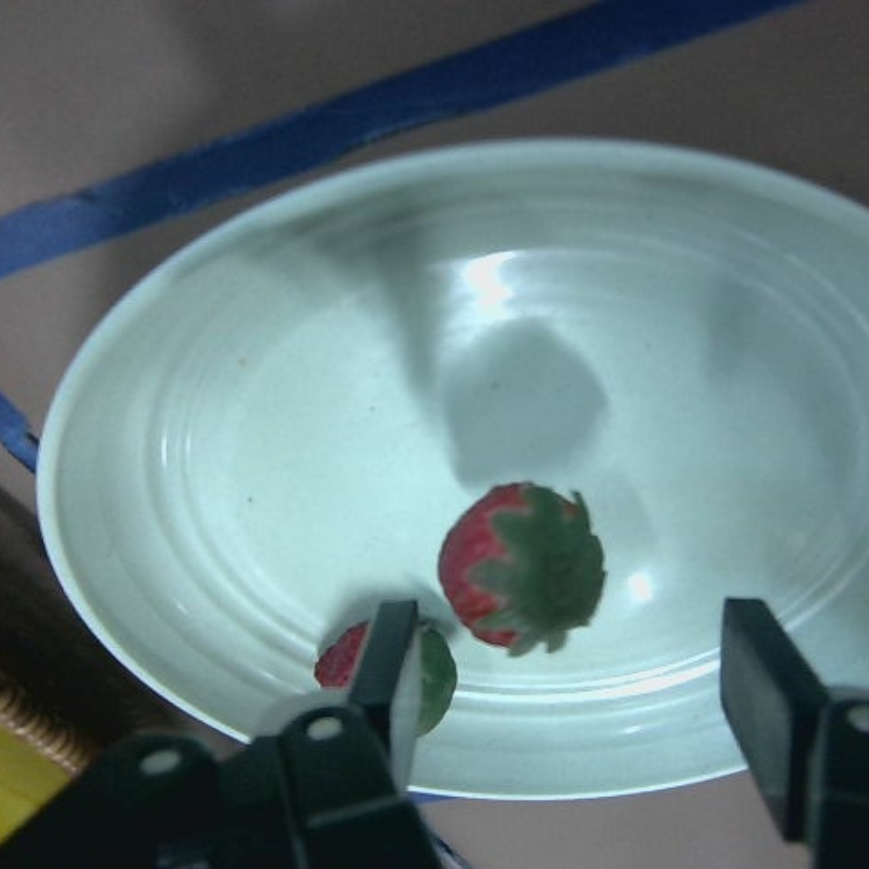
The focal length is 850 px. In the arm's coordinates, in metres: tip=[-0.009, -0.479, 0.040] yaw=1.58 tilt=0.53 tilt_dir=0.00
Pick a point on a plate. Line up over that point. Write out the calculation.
Plate: pixel (790, 411)
Going straight down, the gripper lands at: (572, 618)
Gap right in the picture ≈ 0.044 m
Gap up in the picture ≈ 0.025 m
Picture right, in the arm's axes = (cos(yaw), sin(yaw)) = (cos(1.58), sin(1.58)) = (-0.009, 1.000)
Picture up, in the arm's axes = (-sin(yaw), cos(yaw)) = (-1.000, -0.009)
Move = gap right * picture right + gap up * picture up = 0.044 * (-0.009, 1.000) + 0.025 * (-1.000, -0.009) = (-0.025, 0.044) m
Goal = tip + move = (-0.009, -0.479) + (-0.025, 0.044) = (-0.034, -0.435) m
Length of the move = sqrt((-0.025)^2 + 0.044^2) = 0.051 m
Lined up before moving (within 0.02 m)? 0.051 >= 0.02, so no
